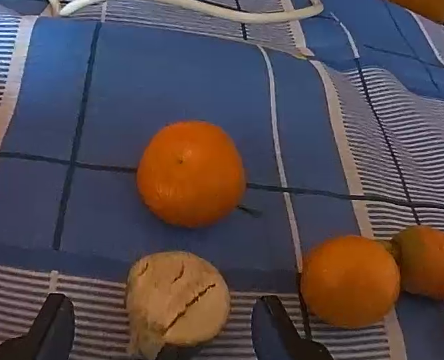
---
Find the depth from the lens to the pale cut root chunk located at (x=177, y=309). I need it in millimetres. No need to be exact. 111
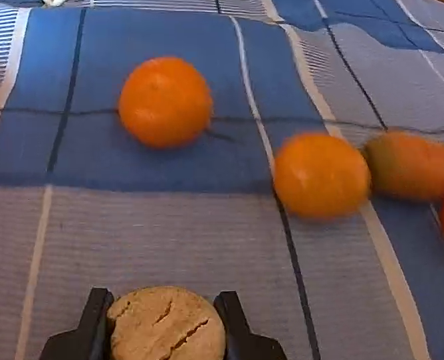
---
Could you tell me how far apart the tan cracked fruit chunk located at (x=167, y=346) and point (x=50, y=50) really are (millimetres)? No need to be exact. 180
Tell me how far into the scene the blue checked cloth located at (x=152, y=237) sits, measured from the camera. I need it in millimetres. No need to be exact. 143
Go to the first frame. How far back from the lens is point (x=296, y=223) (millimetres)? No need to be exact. 173
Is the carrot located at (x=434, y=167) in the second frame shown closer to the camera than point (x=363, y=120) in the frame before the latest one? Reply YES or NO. YES
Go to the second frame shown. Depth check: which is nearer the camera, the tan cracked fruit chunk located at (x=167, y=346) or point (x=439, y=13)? tan cracked fruit chunk located at (x=167, y=346)
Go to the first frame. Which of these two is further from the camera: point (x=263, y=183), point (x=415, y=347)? point (x=263, y=183)
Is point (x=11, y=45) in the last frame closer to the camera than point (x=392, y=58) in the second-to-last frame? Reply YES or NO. YES
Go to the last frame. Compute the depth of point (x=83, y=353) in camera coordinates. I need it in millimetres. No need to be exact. 81
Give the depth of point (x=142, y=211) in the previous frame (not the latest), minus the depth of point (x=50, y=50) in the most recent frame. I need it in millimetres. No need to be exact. -51
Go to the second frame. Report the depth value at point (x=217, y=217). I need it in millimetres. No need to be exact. 154
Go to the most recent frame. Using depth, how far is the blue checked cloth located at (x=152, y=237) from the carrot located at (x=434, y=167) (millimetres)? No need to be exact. 125
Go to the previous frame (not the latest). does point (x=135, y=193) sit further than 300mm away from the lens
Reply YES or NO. NO
